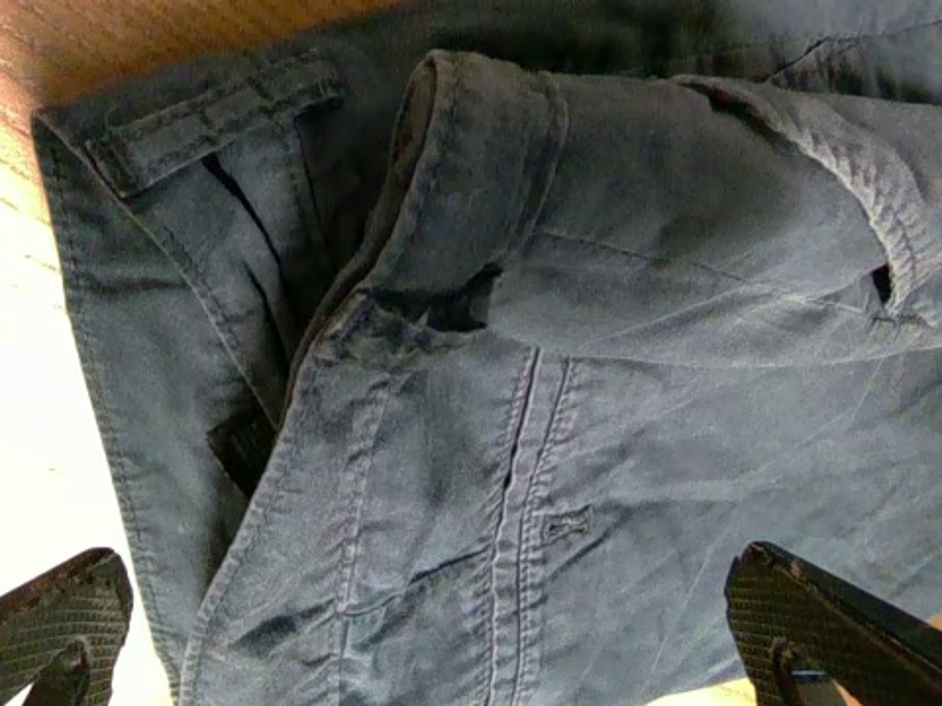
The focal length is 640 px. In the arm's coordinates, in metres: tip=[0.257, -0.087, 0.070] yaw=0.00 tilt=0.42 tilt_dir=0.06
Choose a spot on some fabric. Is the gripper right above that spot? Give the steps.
Fabric: pixel (607, 320)
Going straight down, the gripper lands at: (333, 421)
Error right in the image: about 0.066 m
Error up in the image: about 0.015 m
Image right, in the arm's axes = (cos(yaw), sin(yaw)) = (cos(0.00), sin(0.00)) = (1.000, 0.000)
Image up, in the arm's axes = (-sin(yaw), cos(yaw)) = (0.000, 1.000)
Move = error right * image right + error up * image up = 0.066 * (1.000, 0.000) + 0.015 * (0.000, 1.000) = (0.066, 0.015) m
Target = tip + move = (0.257, -0.087) + (0.066, 0.015) = (0.323, -0.072) m
Length of the move = sqrt(0.066^2 + 0.015^2) = 0.068 m
Lined up (within 0.02 m)? 0.068 >= 0.02, so no
